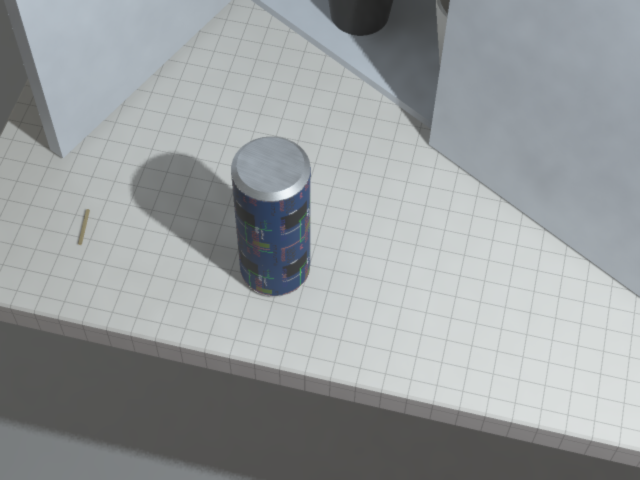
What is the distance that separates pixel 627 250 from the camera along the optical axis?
0.843 m

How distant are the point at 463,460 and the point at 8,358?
0.606 m

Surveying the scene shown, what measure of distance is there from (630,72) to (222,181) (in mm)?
343

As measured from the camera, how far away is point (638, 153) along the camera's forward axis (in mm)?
766

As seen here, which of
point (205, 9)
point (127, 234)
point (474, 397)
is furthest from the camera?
point (205, 9)

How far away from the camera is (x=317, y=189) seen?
922 mm

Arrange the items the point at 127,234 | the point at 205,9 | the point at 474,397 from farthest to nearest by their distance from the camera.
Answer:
the point at 205,9 > the point at 127,234 > the point at 474,397

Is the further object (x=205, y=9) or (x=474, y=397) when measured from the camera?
(x=205, y=9)

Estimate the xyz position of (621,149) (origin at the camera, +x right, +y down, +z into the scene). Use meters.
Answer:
(0.201, -0.060, 0.775)

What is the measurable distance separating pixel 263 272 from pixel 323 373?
0.277 ft

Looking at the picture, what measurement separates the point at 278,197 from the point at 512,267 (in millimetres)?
220

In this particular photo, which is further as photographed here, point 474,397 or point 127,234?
point 127,234

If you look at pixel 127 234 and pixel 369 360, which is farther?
pixel 127 234

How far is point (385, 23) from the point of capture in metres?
1.002

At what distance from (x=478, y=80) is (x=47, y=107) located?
1.059 feet

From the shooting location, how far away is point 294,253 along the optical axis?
2.698 ft

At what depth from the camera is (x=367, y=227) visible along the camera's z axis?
90.3 centimetres

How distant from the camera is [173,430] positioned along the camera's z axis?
4.844ft

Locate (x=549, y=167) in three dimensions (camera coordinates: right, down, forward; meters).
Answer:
(0.167, -0.053, 0.846)

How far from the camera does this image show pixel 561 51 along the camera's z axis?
75.6 cm

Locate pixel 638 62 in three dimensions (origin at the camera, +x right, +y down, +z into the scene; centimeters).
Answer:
(19.5, -10.9, 71.1)

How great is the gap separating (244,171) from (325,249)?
147 millimetres

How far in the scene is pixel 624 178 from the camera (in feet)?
2.601
